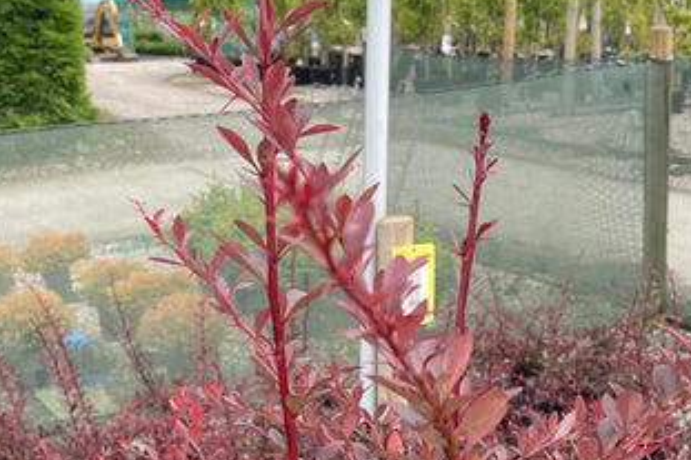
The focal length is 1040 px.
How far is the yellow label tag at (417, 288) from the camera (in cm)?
191.5
